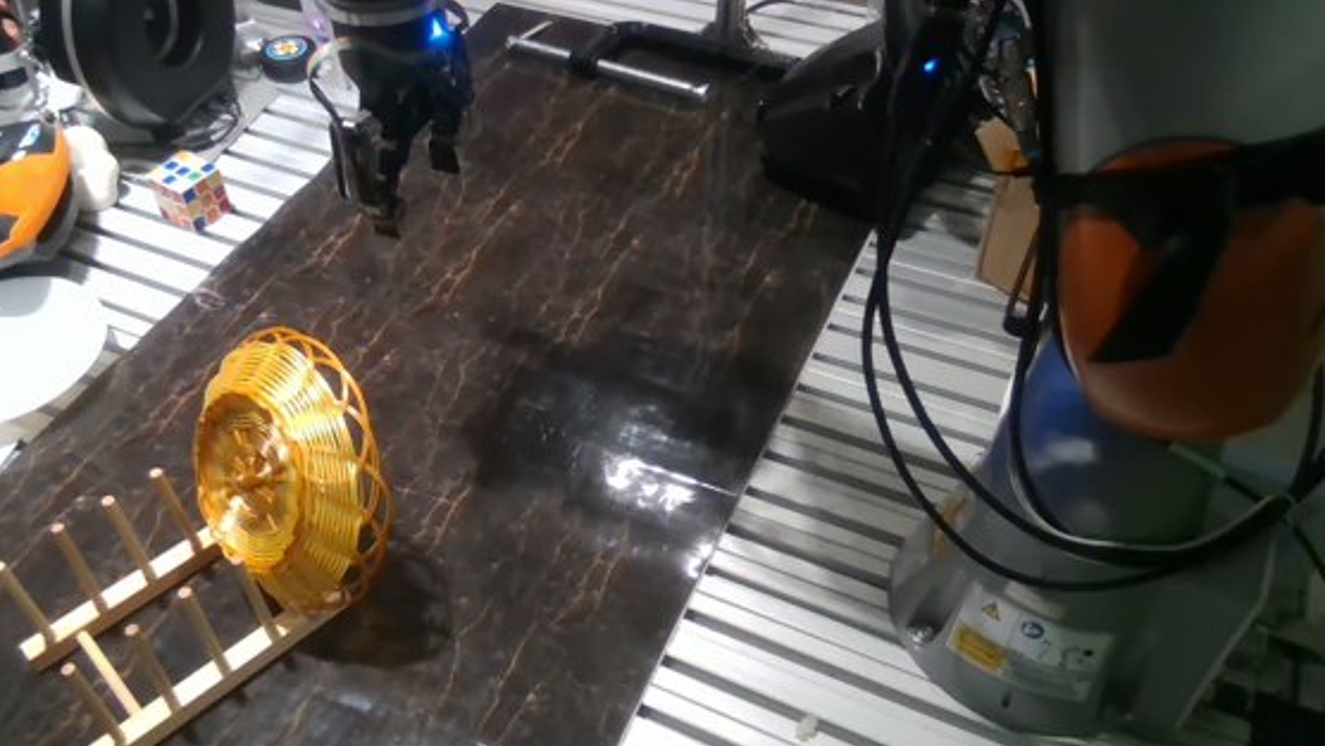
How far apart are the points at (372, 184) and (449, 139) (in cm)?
11.2
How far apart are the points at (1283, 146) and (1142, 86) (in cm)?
5.8
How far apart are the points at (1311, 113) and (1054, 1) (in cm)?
11.4
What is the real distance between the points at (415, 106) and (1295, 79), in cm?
50.8
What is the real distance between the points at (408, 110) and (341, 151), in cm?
5.5
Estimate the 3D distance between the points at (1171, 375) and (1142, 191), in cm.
8.2
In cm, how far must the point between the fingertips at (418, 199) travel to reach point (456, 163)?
4.4
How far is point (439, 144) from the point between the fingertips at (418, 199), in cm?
4.8
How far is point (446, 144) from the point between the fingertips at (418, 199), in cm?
4.8
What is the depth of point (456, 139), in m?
0.831
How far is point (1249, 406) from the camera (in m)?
0.477
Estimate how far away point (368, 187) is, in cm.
74.0
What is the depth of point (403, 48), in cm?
70.0
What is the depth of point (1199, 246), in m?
0.460
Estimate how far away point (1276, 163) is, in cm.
44.1
